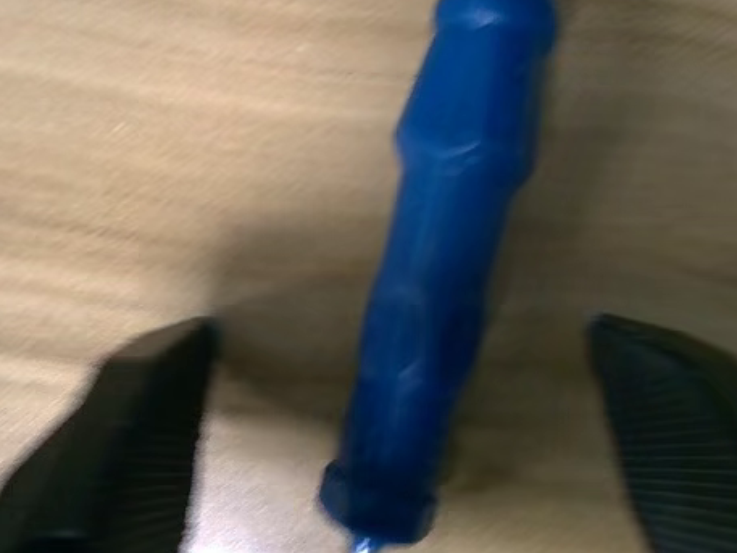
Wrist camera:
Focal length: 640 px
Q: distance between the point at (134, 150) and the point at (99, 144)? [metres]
0.006 meters
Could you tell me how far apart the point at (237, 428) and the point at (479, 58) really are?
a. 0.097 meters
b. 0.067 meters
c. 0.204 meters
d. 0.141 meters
b.
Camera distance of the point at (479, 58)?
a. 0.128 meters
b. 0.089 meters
b.
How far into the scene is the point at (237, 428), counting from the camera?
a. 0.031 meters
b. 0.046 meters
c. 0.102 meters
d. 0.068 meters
c.
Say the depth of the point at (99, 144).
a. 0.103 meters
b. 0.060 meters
a.
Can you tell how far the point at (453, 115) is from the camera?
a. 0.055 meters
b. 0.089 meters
b.
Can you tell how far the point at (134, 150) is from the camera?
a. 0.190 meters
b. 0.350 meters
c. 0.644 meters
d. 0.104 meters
d.
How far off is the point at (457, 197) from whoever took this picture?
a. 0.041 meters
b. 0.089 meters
b.
